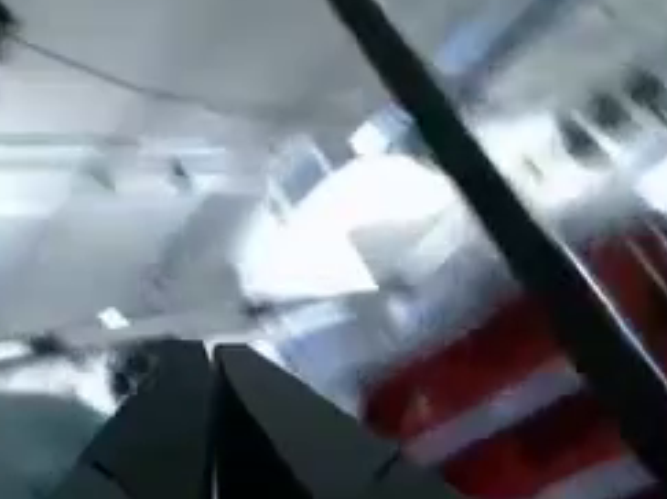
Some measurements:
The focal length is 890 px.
1. Could you estimate how far the surface at 281,130 is from the camera in meters?
2.98
2. Could you estimate how far the surface at 256,132 is from the camera in meters?
2.92
3. Could you estimate how far the surface at 646,119 is from the camera in meters?
3.67
4. Could you estimate how far the surface at 135,228 is from the camera in meters?
2.97
5. Could you estimate how far the surface at 586,12 is from the camera in meters?
3.01
6. Could you estimate how far the surface at 517,111 is from the camera in meters?
3.31
